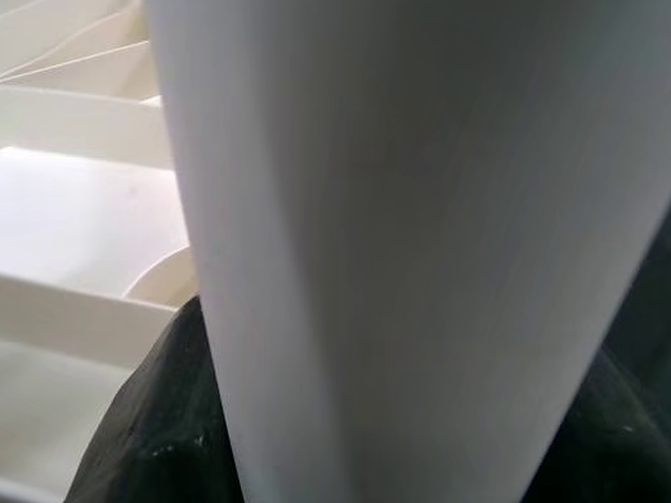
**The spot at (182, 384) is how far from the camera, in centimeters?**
6.1 cm

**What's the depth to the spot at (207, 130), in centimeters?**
5.2 cm

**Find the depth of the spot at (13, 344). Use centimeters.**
17.9 cm

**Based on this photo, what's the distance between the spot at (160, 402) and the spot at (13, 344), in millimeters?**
152 mm

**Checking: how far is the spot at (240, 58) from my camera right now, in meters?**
0.046 m

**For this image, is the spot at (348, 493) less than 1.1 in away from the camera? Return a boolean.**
False

